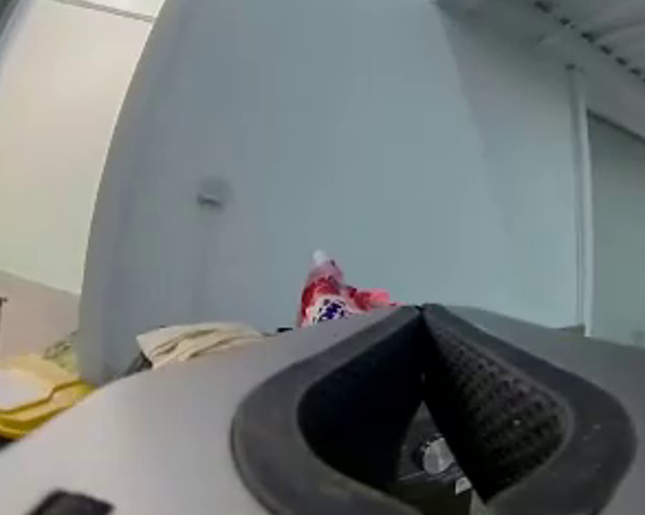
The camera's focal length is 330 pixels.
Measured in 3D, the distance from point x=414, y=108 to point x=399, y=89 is 11.4cm.
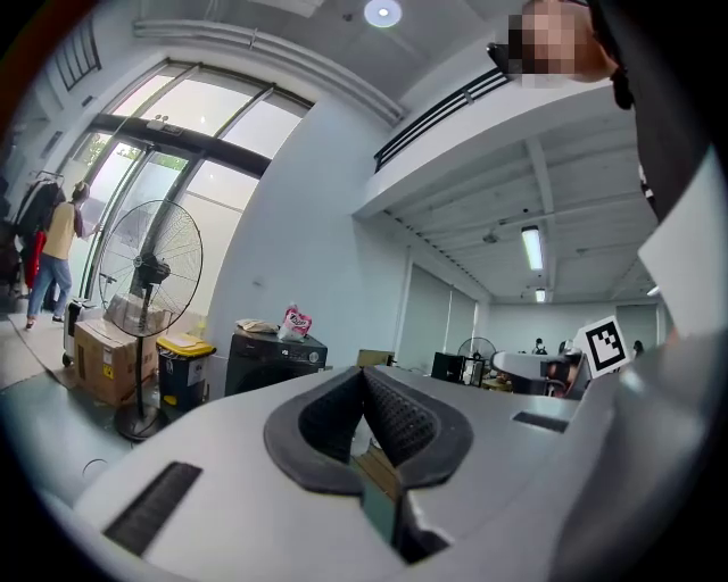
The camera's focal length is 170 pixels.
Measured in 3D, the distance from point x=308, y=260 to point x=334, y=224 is 58.2cm.
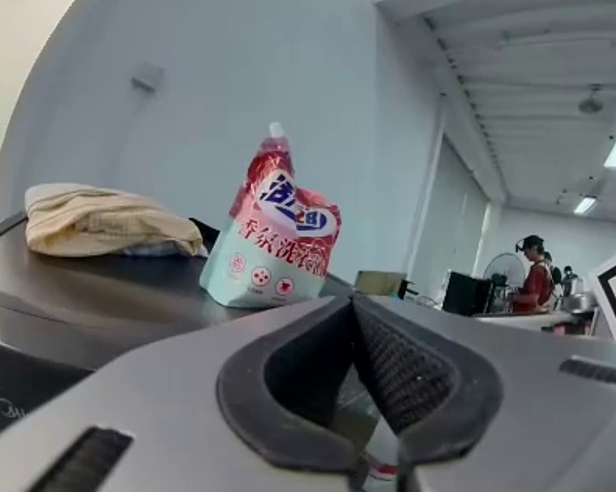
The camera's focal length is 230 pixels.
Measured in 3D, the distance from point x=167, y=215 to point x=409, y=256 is 189.2cm.
